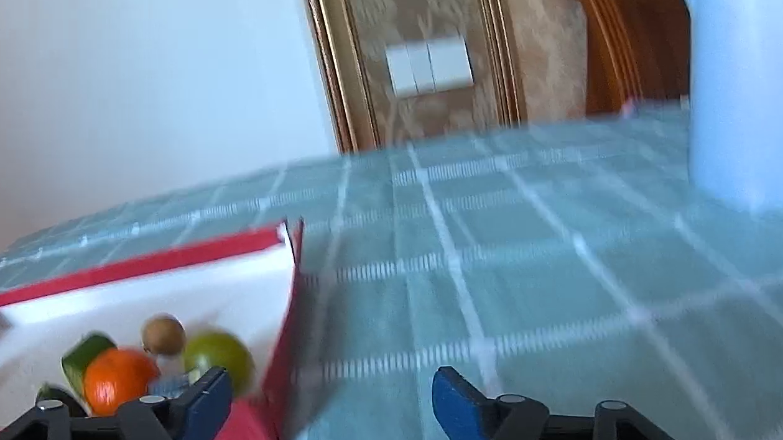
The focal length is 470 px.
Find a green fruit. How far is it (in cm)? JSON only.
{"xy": [214, 348], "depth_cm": 21.5}
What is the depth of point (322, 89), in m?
0.828
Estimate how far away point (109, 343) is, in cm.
25.0
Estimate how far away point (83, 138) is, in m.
0.842
